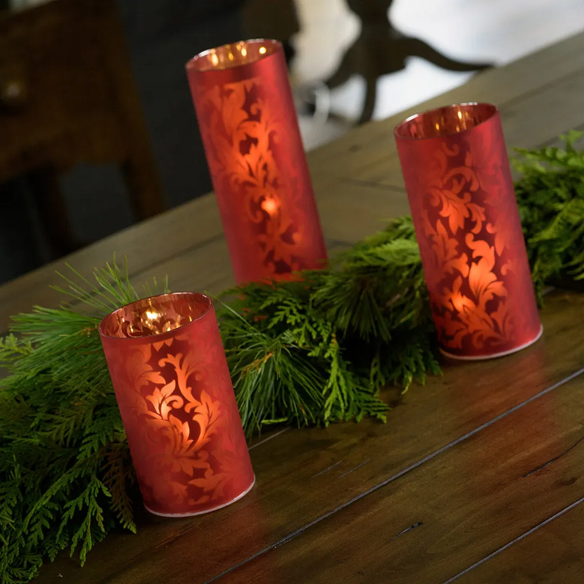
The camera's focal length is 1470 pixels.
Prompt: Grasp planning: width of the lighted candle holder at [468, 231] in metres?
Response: ~0.09 m

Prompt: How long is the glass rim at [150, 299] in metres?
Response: ~0.09 m

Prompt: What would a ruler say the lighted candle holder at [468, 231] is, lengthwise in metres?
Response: ~0.21 m

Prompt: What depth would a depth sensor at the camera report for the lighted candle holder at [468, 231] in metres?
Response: ~1.22 m

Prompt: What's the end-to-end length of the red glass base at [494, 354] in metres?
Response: ~0.08 m

